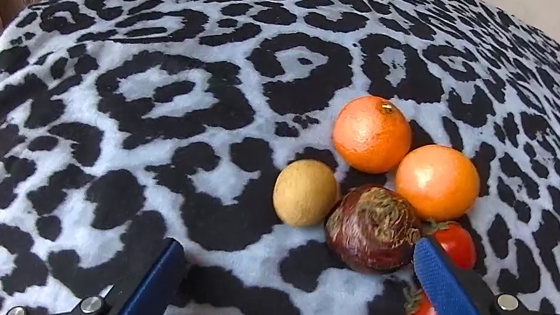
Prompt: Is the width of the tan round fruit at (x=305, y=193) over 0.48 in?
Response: yes

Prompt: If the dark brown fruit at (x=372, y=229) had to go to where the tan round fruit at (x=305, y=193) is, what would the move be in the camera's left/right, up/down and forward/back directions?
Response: left 1.0 in, up 0.5 in, forward 0.3 in

